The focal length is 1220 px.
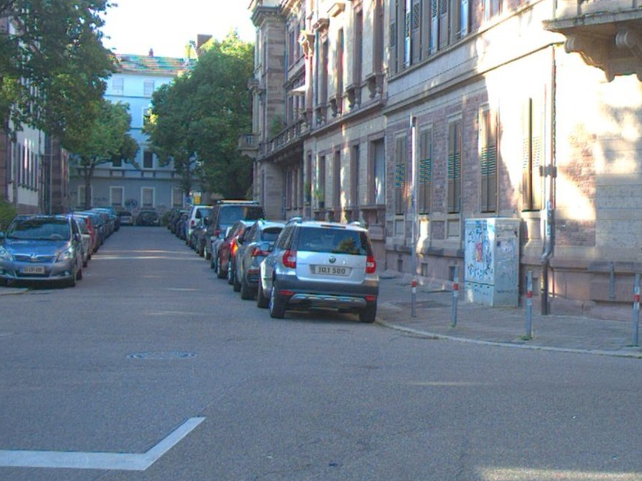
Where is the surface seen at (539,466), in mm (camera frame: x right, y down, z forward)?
(1260, 1258, 6997)

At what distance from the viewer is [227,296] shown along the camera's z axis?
71.3 ft

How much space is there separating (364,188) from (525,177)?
52.5 feet

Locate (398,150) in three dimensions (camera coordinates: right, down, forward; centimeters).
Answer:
(216, -242, 3411)

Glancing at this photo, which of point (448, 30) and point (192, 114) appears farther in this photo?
point (192, 114)

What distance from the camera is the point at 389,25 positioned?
35216 mm

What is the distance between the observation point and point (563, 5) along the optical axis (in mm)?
19362

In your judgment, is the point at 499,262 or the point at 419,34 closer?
the point at 499,262

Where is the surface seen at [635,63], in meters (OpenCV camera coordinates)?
(5.17, -2.79, 19.64)

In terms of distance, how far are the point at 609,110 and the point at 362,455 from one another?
13.9 meters

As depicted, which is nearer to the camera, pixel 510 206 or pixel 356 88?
pixel 510 206

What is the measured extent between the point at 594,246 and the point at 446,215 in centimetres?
855

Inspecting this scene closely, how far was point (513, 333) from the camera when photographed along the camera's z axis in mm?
16031

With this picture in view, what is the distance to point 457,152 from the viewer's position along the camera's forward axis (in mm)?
27870

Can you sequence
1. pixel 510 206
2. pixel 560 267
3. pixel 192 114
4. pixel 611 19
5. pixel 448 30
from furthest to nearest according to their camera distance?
pixel 192 114
pixel 448 30
pixel 510 206
pixel 560 267
pixel 611 19

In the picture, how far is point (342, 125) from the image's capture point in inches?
1676

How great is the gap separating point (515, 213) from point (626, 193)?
127 inches

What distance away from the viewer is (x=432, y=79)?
1171 inches

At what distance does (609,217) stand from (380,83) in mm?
16558

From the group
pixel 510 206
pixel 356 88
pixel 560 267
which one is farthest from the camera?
pixel 356 88

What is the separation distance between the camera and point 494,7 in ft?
81.4

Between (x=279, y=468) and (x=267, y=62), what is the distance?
62588 millimetres

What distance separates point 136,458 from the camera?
7.30m
